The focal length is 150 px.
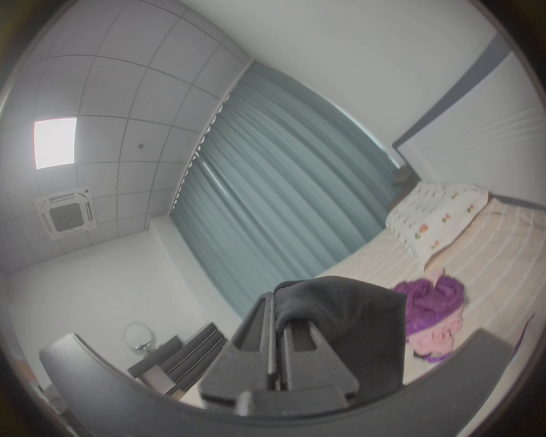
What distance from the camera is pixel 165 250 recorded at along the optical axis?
2430 millimetres

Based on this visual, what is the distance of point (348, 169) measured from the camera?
1.306 meters

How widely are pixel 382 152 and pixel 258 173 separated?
135.5cm

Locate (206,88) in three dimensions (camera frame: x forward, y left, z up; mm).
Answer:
(1422, 865, 1689)

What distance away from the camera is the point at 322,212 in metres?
1.500

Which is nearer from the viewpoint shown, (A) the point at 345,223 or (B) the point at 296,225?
(A) the point at 345,223

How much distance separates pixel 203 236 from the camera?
245.3 cm

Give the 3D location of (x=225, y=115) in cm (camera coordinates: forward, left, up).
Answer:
(178.6, 66.8, 146.1)

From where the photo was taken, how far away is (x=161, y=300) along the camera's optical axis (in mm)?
2062

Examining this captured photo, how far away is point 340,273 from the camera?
3.360 ft

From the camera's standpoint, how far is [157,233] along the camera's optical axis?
2.489 m

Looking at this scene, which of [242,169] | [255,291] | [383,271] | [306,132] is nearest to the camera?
[383,271]

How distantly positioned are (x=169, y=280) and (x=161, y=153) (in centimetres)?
228.2

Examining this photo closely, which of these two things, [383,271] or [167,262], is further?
[167,262]

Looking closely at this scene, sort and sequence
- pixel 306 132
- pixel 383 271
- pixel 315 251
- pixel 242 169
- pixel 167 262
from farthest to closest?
pixel 167 262 → pixel 242 169 → pixel 315 251 → pixel 306 132 → pixel 383 271

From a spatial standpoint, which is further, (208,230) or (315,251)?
(208,230)

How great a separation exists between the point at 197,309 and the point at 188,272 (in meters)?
0.726

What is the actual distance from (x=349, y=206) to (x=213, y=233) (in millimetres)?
1996

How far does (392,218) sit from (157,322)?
11.242ft

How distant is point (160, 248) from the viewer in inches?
98.46

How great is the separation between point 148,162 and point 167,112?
770 mm

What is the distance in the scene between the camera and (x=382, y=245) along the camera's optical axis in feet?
2.803

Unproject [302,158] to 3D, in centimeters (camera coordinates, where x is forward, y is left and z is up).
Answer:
(148.0, -32.1, 63.1)
